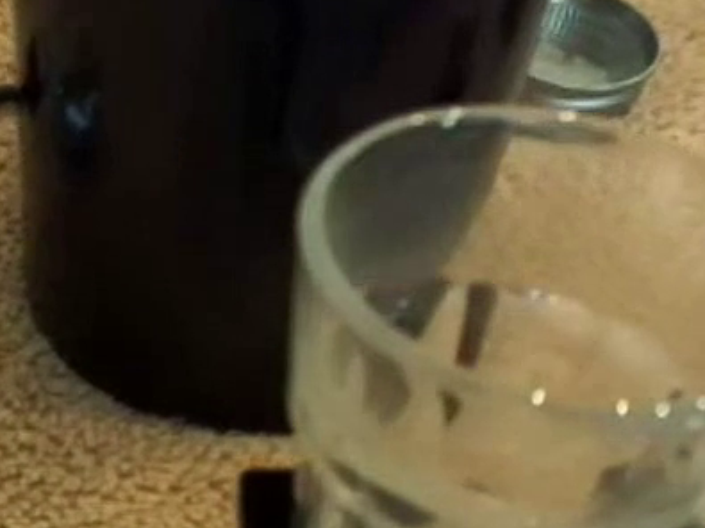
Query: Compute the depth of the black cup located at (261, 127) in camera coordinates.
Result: Somewhere near 18.1 centimetres.
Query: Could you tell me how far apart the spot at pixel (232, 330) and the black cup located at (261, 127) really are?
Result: It comes to 3.9 centimetres.
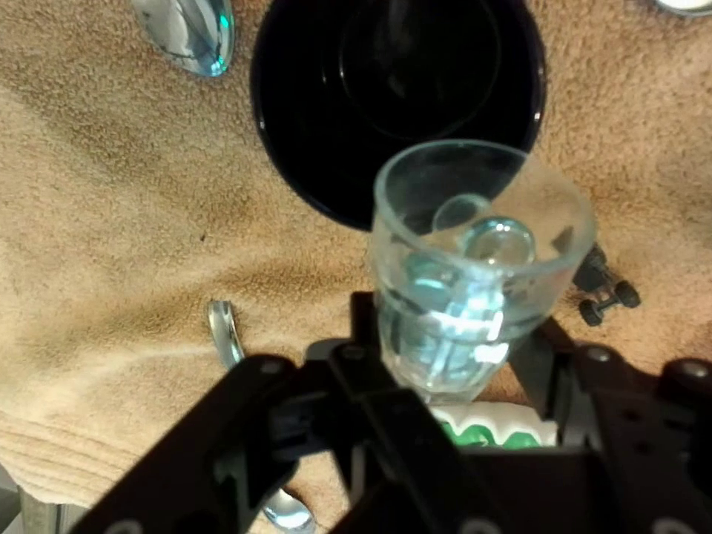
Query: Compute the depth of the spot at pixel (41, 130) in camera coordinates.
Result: Somewhere near 28.4 centimetres.
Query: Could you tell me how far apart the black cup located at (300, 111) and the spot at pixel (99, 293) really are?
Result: It comes to 21.0 centimetres.
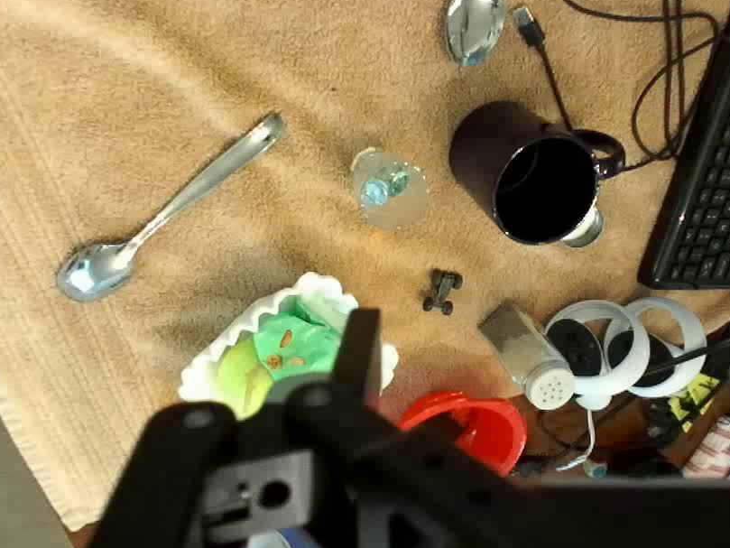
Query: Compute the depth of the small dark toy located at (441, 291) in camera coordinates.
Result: Somewhere near 56.1 centimetres.
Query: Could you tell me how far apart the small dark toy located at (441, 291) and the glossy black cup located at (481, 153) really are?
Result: It comes to 14.2 centimetres.
